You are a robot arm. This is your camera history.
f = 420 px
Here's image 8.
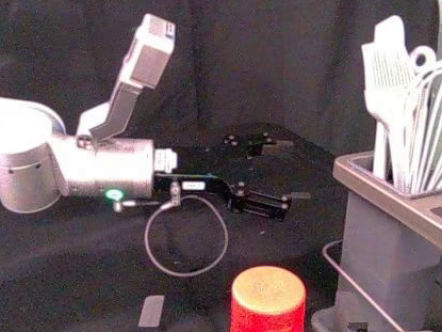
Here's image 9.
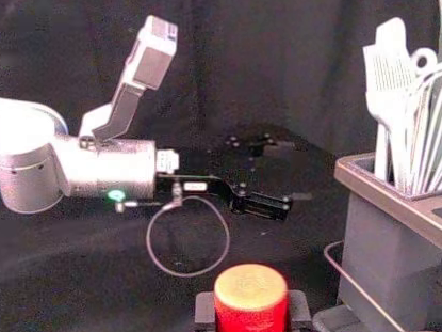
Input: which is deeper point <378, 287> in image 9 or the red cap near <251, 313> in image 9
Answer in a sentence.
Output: The more distant is point <378, 287> in image 9.
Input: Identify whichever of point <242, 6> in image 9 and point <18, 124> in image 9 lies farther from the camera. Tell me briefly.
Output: Point <242, 6> in image 9, by depth.
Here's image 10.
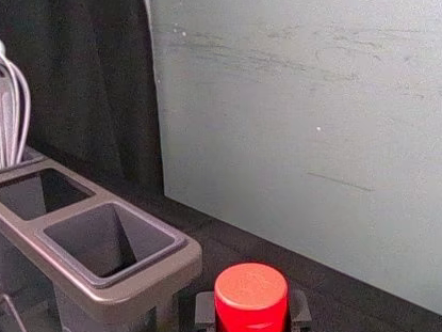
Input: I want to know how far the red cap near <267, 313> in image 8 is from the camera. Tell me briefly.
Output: Around 14.6 cm.
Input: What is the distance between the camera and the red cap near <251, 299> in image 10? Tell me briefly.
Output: 13.4 cm, roughly.
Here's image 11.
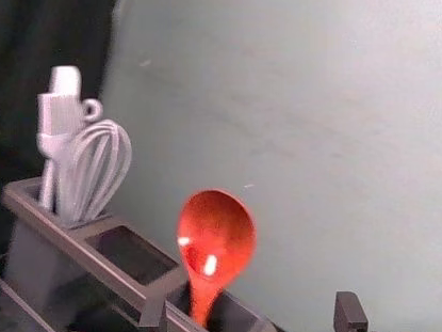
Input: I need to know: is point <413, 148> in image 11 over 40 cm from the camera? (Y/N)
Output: Y
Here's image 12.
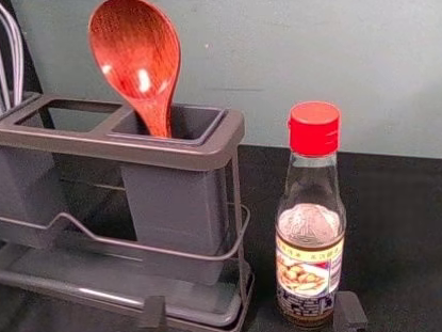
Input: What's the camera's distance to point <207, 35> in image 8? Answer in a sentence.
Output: It's 78.1 cm away.
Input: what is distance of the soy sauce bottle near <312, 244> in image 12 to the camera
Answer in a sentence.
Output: It's roughly 27.7 cm from the lens.
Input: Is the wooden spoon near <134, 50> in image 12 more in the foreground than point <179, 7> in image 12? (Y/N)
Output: Y
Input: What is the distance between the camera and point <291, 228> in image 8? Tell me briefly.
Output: Somewhere near 53.5 cm.
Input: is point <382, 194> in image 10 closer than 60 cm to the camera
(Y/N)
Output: N
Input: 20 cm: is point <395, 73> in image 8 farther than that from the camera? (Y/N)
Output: Y
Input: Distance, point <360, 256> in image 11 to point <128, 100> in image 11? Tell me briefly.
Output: Around 60.3 cm.
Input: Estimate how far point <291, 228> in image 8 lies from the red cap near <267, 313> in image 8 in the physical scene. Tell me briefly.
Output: Roughly 39.7 cm in a straight line.
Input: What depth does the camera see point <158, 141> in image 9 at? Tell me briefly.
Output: About 83.0 cm.
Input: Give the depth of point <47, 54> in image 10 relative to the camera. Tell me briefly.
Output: Depth: 85.8 cm.
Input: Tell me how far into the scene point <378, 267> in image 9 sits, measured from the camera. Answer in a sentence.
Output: Point <378, 267> in image 9 sits about 29.4 cm away.
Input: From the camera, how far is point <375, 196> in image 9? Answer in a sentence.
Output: I'd say 27.5 cm.
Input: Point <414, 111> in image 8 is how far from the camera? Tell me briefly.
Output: Close to 26.3 cm.
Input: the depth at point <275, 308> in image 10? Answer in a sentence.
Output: I'd say 13.2 cm.
